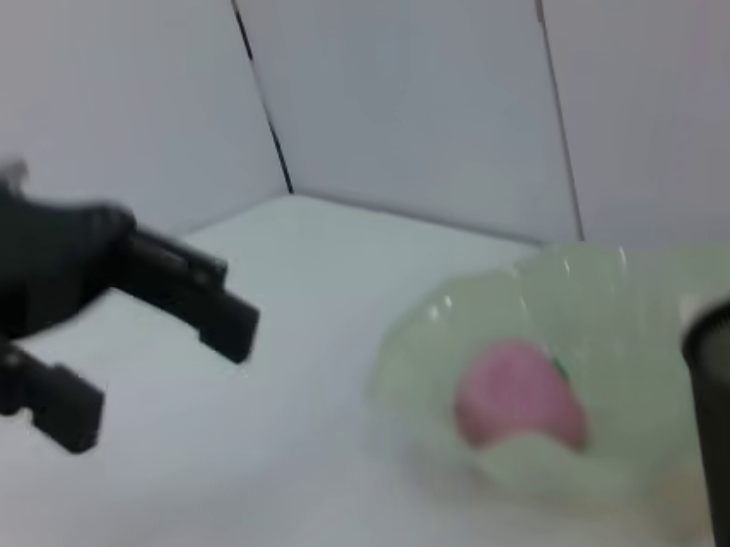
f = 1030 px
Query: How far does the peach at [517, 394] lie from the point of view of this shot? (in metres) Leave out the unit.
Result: 0.475
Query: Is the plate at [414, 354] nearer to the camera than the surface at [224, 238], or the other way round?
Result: plate at [414, 354]
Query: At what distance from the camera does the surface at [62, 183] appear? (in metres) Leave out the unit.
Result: 0.927
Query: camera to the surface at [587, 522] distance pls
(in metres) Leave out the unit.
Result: 0.447
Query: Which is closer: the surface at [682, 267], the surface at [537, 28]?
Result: surface at [682, 267]
